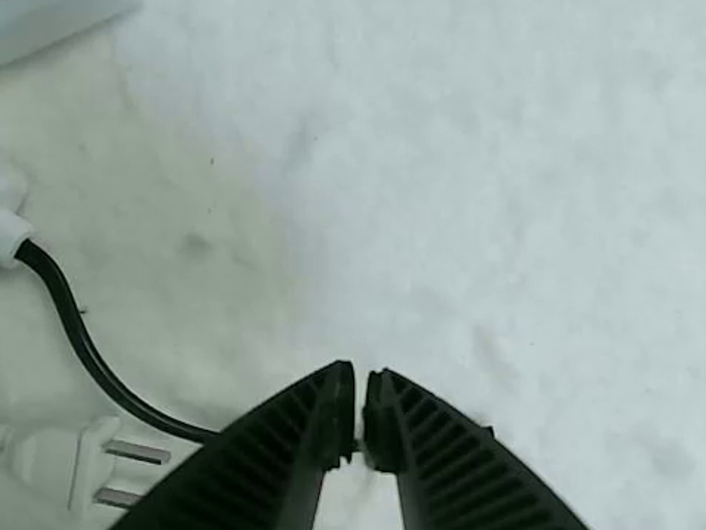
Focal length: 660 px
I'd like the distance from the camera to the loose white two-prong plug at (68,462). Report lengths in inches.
6.2 inches.
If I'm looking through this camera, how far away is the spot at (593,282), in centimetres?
15.4 centimetres or so.
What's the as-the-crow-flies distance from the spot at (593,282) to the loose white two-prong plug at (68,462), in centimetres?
I'd say 12.9 centimetres.
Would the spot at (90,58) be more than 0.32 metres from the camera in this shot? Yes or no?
no
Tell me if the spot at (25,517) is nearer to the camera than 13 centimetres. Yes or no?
no
